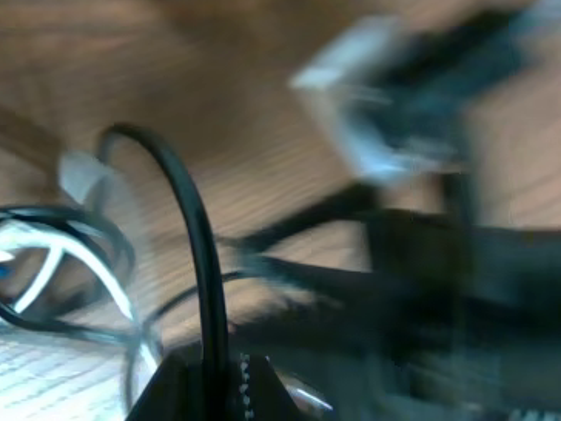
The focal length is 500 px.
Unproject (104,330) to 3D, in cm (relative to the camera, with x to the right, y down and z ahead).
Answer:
(-9.5, 6.4, 25.9)

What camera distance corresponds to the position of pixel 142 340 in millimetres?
274

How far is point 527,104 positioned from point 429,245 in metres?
0.451

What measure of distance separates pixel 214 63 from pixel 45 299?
169mm

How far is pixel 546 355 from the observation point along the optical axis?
0.145 metres

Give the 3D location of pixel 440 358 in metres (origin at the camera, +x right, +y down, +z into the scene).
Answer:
(0.042, 0.039, 0.139)

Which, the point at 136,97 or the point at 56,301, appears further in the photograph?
the point at 136,97

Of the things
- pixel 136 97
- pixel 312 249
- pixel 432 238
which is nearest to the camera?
pixel 432 238

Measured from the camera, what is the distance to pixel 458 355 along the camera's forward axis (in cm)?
14.1

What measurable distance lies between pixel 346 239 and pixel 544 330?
0.762 feet

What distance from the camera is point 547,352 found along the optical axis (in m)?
0.145

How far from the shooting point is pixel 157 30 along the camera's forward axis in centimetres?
28.2

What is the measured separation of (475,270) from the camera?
15.3 centimetres

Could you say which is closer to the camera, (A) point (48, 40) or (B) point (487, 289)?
(B) point (487, 289)

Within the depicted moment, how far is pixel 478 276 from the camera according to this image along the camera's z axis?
152 millimetres

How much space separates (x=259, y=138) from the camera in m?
0.327

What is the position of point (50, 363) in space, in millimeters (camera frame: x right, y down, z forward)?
(-117, 77, 241)

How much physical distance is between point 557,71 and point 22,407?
607mm

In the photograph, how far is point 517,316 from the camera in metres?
0.146

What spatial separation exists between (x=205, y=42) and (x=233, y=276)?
0.476 ft

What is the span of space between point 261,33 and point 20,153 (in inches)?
6.83

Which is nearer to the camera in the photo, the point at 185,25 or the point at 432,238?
the point at 432,238

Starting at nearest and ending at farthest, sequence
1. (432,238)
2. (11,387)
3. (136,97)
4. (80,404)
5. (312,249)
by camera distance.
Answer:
(432,238) → (11,387) → (80,404) → (136,97) → (312,249)
